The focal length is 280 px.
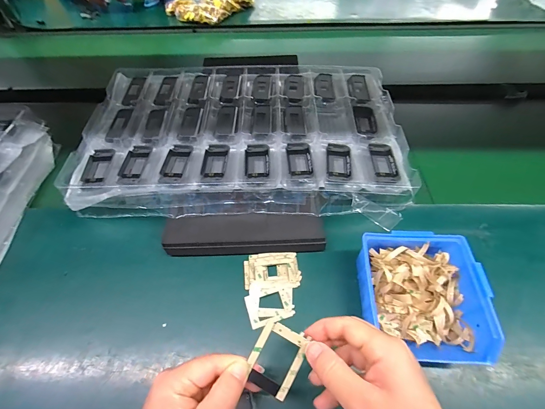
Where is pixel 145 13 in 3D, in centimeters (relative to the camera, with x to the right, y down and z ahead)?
(-45.6, -68.4, 98.6)

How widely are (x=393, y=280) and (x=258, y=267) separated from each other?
0.168m

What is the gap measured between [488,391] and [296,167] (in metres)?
0.341

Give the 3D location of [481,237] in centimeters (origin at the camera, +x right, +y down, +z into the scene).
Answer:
(30.1, 4.8, 39.6)

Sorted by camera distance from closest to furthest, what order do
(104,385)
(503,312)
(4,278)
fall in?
(104,385)
(503,312)
(4,278)

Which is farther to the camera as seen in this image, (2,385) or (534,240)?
(534,240)

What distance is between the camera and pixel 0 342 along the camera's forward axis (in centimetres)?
34.2

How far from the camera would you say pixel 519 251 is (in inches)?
15.29

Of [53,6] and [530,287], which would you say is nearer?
[530,287]

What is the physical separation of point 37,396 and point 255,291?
263mm

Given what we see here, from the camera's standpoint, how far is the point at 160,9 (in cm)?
98.8

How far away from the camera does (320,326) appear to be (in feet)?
0.756

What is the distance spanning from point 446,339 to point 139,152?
1.594 ft

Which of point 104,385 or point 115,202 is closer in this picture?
point 104,385

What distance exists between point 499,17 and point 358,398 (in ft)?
4.543

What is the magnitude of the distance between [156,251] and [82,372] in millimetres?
160

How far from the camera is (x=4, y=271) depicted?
39.0cm

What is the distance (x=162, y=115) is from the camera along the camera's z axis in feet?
1.593

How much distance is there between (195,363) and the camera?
0.217 metres

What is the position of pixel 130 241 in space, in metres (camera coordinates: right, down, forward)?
(-0.213, 0.056, 0.414)

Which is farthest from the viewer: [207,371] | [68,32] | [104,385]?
[68,32]

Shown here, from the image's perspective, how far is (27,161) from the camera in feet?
1.488

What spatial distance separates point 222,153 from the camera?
1.384 ft
